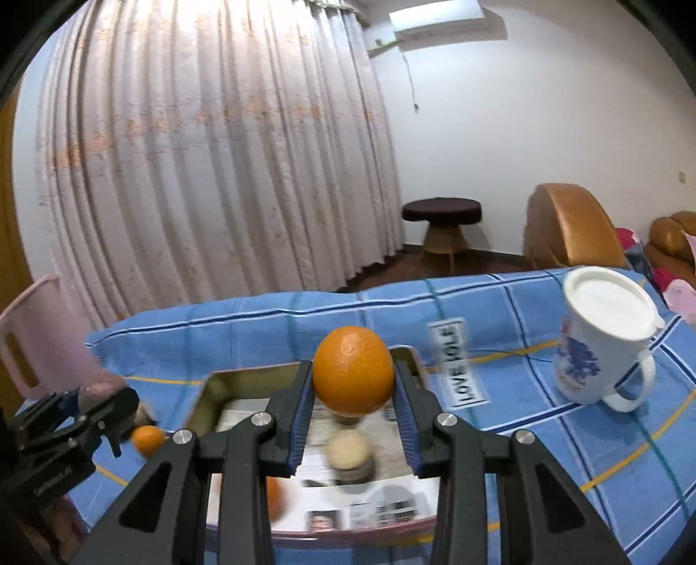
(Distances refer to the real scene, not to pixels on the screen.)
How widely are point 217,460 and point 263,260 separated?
53.90 inches

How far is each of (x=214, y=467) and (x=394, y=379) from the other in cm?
7.8

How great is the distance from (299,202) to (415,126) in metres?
1.381

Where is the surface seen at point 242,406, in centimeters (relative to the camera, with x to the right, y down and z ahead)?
(-11.0, 10.9, 24.1)

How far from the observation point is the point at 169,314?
0.331 m

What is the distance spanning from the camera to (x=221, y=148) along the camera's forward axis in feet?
3.263

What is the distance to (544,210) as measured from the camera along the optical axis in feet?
3.303

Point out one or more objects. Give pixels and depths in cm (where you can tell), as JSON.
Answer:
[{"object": "white lidded mug", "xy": [600, 343]}, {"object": "small orange", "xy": [148, 440]}, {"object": "pink chair", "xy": [39, 339]}, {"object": "tray", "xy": [226, 383], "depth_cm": 23.4}]

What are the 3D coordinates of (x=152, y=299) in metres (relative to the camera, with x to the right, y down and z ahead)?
(-0.796, 0.000, 0.860)

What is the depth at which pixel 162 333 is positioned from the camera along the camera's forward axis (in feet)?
1.015

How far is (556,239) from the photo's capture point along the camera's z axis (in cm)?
84.6

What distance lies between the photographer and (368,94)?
5.667 ft

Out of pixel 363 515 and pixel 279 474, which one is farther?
pixel 363 515

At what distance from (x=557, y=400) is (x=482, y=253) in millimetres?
2272

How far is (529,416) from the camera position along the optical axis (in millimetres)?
174

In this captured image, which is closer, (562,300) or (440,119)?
(562,300)

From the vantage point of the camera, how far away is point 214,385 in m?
0.229

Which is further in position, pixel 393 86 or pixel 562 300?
pixel 393 86
